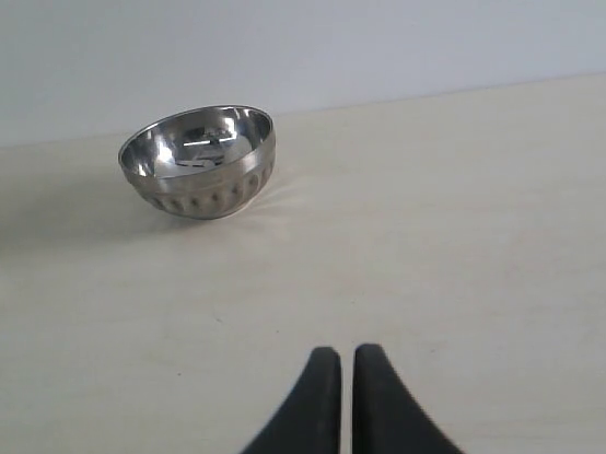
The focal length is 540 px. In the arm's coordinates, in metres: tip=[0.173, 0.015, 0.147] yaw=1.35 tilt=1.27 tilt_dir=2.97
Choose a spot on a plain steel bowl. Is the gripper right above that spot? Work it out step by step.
Plain steel bowl: at (193, 175)
Spot straight below the gripper: below the picture
Gap right in the picture: about -0.135 m
Gap up in the picture: about 0.290 m
Picture right, in the arm's axes = (cos(yaw), sin(yaw)) = (cos(1.35), sin(1.35)) = (0.219, 0.976)
Picture up, in the arm's axes = (-sin(yaw), cos(yaw)) = (-0.976, 0.219)
Move = gap right * picture right + gap up * picture up = -0.135 * (0.219, 0.976) + 0.290 * (-0.976, 0.219) = (-0.313, -0.068) m
Goal = tip + move = (0.173, 0.015) + (-0.313, -0.068) = (-0.140, -0.053) m
Length of the move = sqrt((-0.313)^2 + (-0.068)^2) = 0.320 m
Lined up (within 0.02 m)? 0.320 >= 0.02, so no
